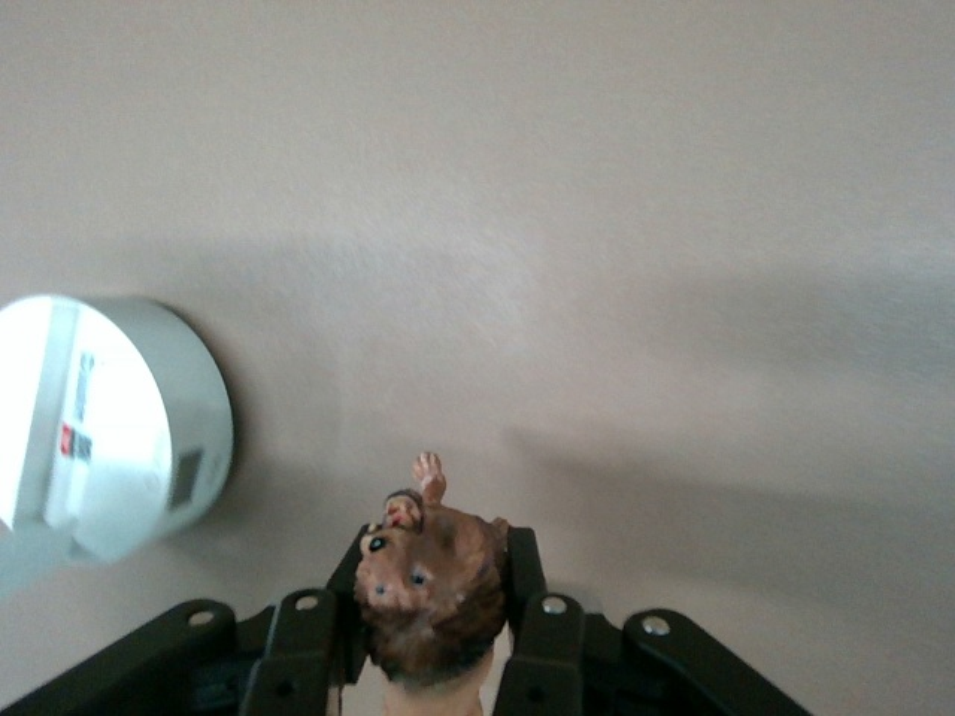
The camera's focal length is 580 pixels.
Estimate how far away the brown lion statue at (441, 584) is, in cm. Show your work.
Real size ≈ 3.0 cm
Endpoints: (355, 583), (503, 585)
Size in the image = √((503 - 355)² + (585 - 583)²) = 148 px
Depth = focal length × real size / size in the image = 580 × 3.0 / 148 = 11.8 cm
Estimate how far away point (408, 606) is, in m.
0.11
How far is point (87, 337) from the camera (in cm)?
23.7
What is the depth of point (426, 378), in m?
0.23
